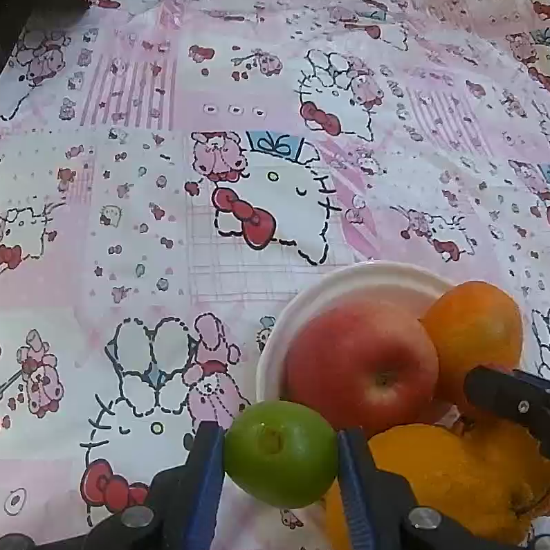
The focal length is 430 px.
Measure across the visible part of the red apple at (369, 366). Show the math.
True size ≈ 8.1 cm
Edges: (289, 350), (436, 381)
Size in pixels = √((436 - 289)² + (381 - 350)²) = 150 px
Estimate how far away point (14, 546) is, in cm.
6.6
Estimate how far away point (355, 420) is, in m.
0.21
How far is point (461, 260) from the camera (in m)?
0.33
